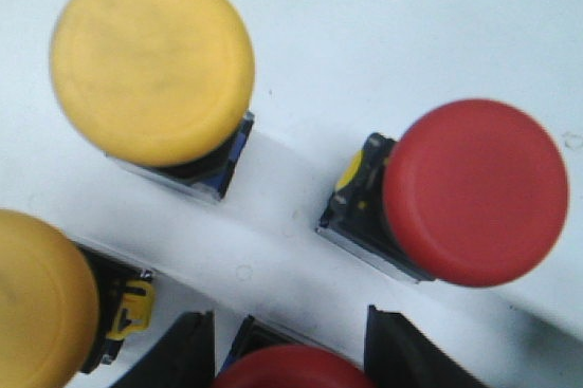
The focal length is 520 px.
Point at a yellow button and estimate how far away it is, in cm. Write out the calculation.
Location: (153, 72)
Opposite edges: (53, 82), (252, 82)
Size in the image = 252 - 53 = 199 px
True size: about 3.7 cm
Depth = focal length * true size / size in the image = 520 * 3.7 / 199 = 9.7 cm
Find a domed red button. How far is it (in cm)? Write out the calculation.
Location: (475, 185)
Opposite edges: (475, 99), (475, 285)
Size in the image = 285 - 99 = 186 px
True size: about 3.8 cm
Depth = focal length * true size / size in the image = 520 * 3.8 / 186 = 10.6 cm
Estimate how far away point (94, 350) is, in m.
0.134
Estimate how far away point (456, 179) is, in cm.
10.5
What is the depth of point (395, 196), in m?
0.104
